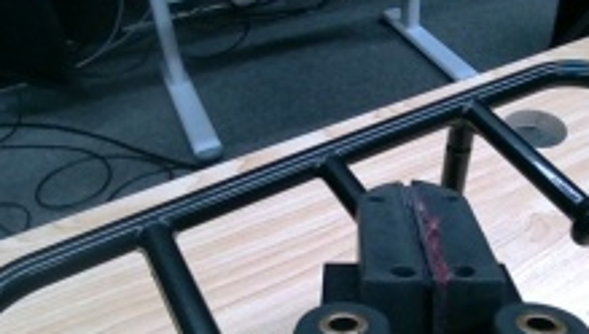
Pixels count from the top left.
[request] Depth check: is the spot at (420, 332) in front of the spot at (192, 321) from the camera's point of view? True or false?
[reply] True
[request] Distance of the rack seen at (345, 165) from the lens in m? Roughly is fine.
[reply] ~0.14 meters
[request] So how far away from us is the spot at (536, 171) in this picture in m? Roughly is fine.
[reply] ~0.14 meters
[request] How far off is the spot at (278, 90) from whoever took this picture in m? Roughly is fine.
[reply] ~1.64 meters
[request] is the spot at (49, 49) behind the spot at (579, 219) depth-wise
True or false?
[reply] True
[request] In this picture, how far from the camera is the spot at (350, 74) in m? Roughly is fine.
[reply] ~1.68 meters
[request] What's the as-the-crow-flies distance from the spot at (350, 74) to the rack seen at (345, 165) in m? Roughly is fine.
[reply] ~1.56 meters
